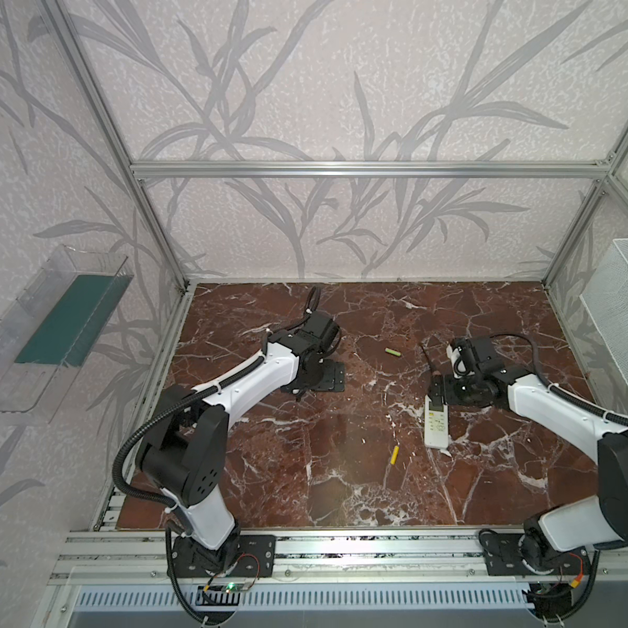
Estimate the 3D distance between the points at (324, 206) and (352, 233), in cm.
12.7
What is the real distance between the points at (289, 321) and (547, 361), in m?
0.74
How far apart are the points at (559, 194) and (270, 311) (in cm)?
88.4
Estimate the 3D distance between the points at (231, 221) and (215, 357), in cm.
39.3
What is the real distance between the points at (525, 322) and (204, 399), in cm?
97.4
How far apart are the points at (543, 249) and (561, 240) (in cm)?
5.4
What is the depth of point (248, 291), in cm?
123.5
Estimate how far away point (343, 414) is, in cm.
95.8
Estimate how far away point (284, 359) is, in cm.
61.4
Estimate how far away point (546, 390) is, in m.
0.59
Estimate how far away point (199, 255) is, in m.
1.21
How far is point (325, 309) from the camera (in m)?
1.18
